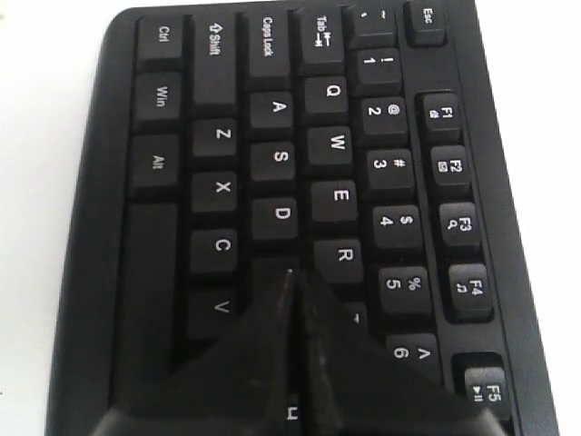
Along the gripper's forward direction, how far do the fingertips have left to the keyboard seen at x=318, y=133 (centimetres)?
=> 4.6cm
Please state the horizontal and vertical adjustment that aligns the gripper's axis with the keyboard seen at x=318, y=133. (in centimetres)
=> right 0.8cm; up 4.2cm
